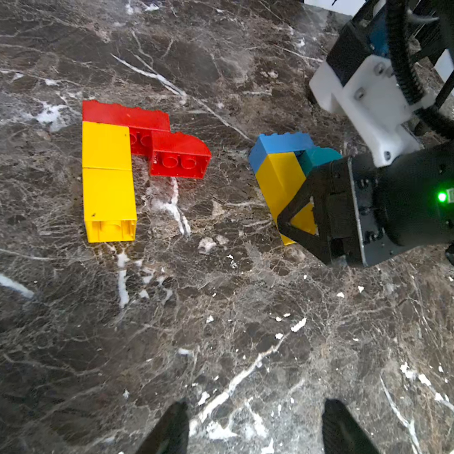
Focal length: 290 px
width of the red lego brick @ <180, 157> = 0.047m
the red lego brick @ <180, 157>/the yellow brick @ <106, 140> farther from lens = the red lego brick
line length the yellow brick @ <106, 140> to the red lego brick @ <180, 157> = 0.057m
